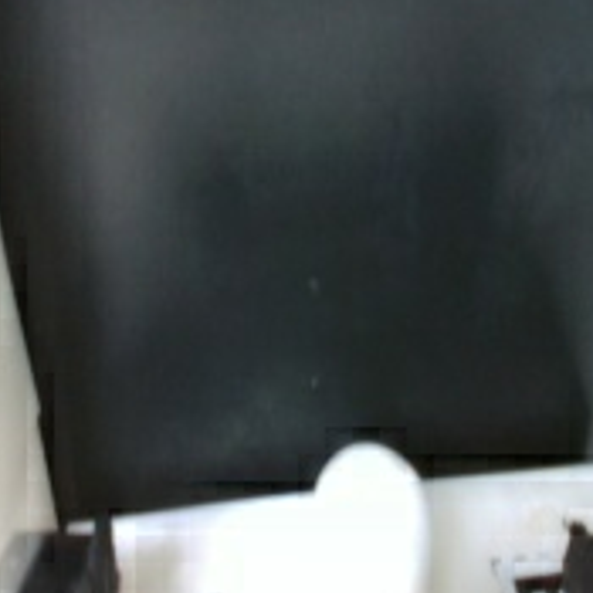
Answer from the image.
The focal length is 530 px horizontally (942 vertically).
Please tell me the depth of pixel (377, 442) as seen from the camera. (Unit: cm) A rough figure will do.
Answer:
11 centimetres
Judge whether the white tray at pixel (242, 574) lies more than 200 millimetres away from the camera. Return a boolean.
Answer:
false
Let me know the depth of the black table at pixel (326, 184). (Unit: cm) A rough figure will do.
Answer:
10 centimetres
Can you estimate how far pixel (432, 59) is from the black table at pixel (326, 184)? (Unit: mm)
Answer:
22 millimetres
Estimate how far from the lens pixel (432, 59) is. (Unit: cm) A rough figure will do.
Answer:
9 centimetres
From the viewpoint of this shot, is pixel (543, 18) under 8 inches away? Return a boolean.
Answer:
true
